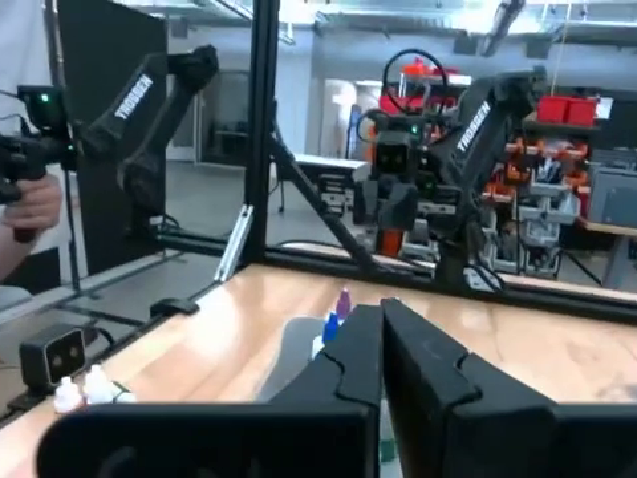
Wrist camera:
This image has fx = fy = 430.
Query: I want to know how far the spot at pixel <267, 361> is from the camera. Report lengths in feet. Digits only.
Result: 1.6
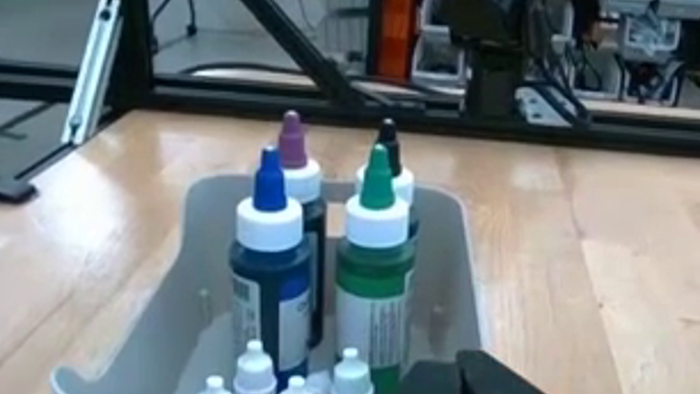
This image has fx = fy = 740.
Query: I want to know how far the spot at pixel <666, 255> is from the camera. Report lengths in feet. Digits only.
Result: 1.6
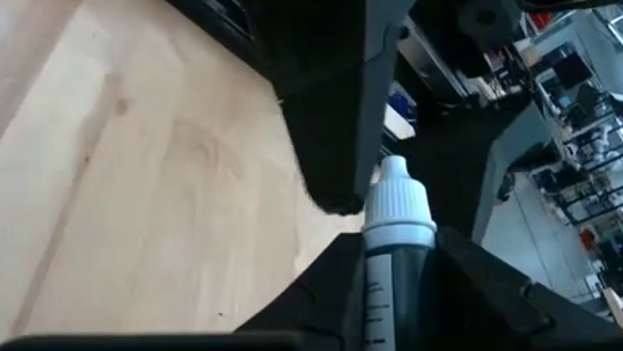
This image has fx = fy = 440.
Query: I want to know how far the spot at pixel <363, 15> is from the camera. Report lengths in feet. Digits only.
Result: 0.3
